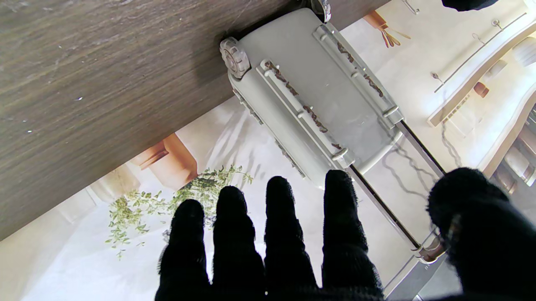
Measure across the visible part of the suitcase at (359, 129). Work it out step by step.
True span ≈ 17.9 cm
Edges: (298, 172), (395, 104)
Span in the image = √((395 − 298)² + (172 − 104)²) = 118 px
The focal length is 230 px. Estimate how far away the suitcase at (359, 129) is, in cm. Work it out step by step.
Distance = focal length × true span / span in the image = 230 × 17.9 / 118 = 34.9 cm
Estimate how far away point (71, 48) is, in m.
0.205
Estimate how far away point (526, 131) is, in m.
0.680
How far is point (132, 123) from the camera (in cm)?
37.9
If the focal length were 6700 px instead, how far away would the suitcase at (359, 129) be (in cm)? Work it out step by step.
Distance = focal length × true span / span in the image = 6700 × 17.9 / 118 = 1016.4 cm
